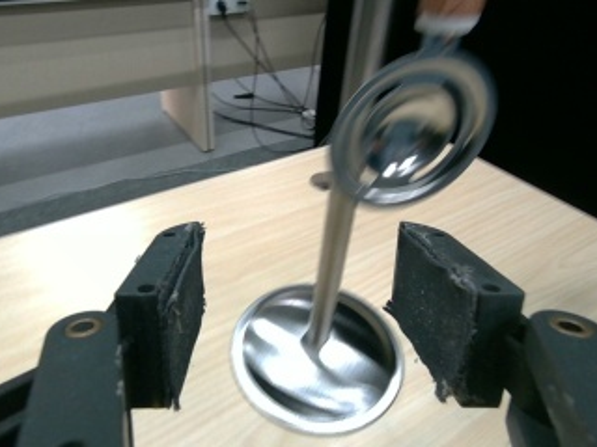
The camera sees the point at [51, 64] at a depth of 1.4 m.
From the viewpoint of this photo, the point at [329, 21] is 1.4 m away.
The distance between the lens and the point at [45, 114] is 2.3 m.
The point at [512, 211] lies at roughly 0.6 m from the camera.
Between the point at [484, 345] and the point at [228, 135], the greater distance from the camera belongs to the point at [228, 135].
